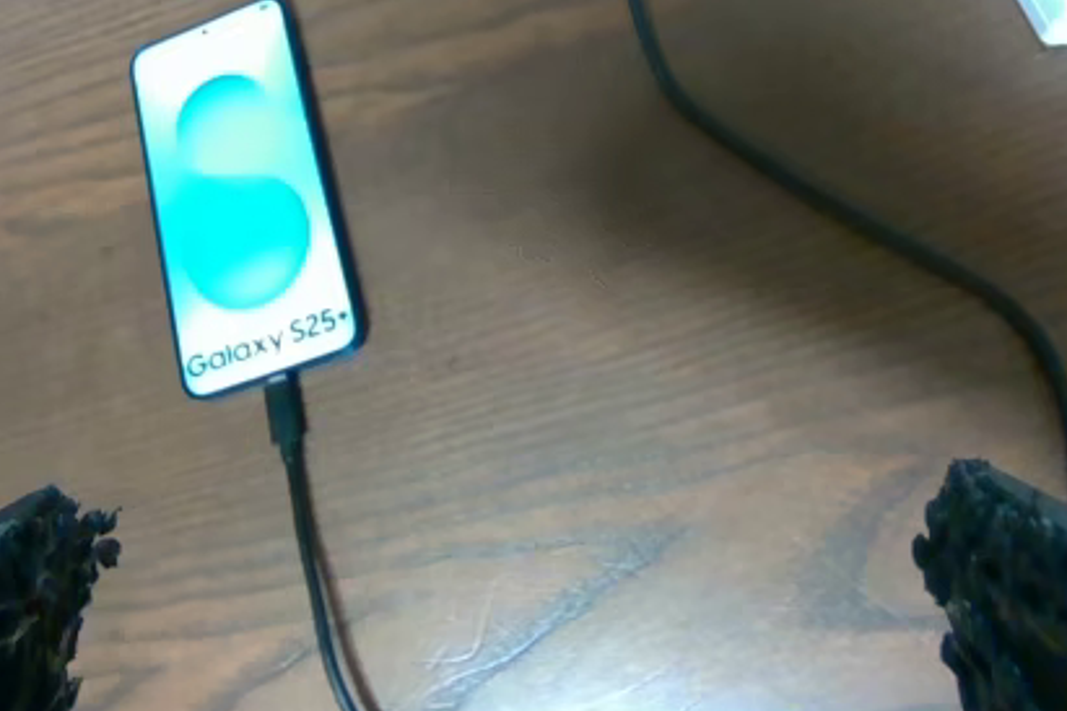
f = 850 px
To put the phone at the image centre by turning the camera, should the camera turn left or right?
left
Assuming grippers parked at each side edge of the image and the closer one picks things up, will the left gripper pick up the phone?
yes
